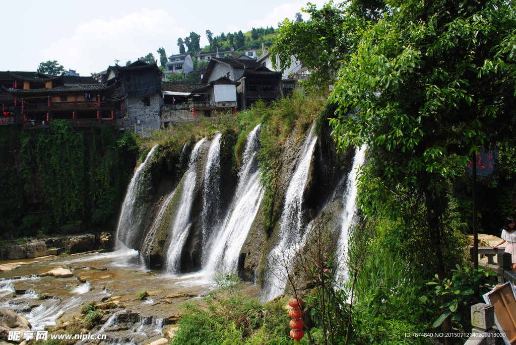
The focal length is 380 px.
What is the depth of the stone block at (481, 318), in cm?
453.1
